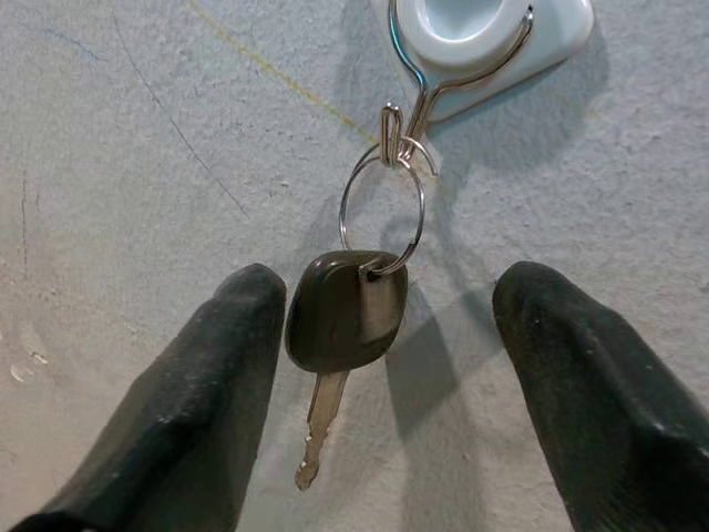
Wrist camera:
Now find how far the dark-headed key seen at (346, 310) is from the spot at (418, 204).
[A] 6 centimetres
[B] 4 centimetres
-> [B]
Less than 6 centimetres from the camera: is that where the dark-headed key seen at (346, 310) is?
[A] Yes
[B] No
-> [B]
What's the camera's distance to the spot at (366, 448)?
[A] 15 centimetres
[B] 3 centimetres
[C] 7 centimetres
-> [A]
in the picture how much farther away the spot at (561, 40) is than the spot at (205, 376)
[A] 5 centimetres
[B] 3 centimetres
[C] 2 centimetres
-> [B]
camera to the spot at (213, 267) distance pls
[A] 16 centimetres
[B] 65 centimetres
[C] 32 centimetres
-> [A]
the camera and the spot at (437, 202) more than 23 centimetres apart?
[A] Yes
[B] No
-> [B]
Could you estimate how far the spot at (362, 144) is from the camera?
[A] 12 centimetres
[B] 53 centimetres
[C] 25 centimetres
-> [A]
What depth would a depth sensor at the camera report for the spot at (418, 204)?
[A] 39 centimetres
[B] 7 centimetres
[C] 12 centimetres
[D] 22 centimetres
-> [C]
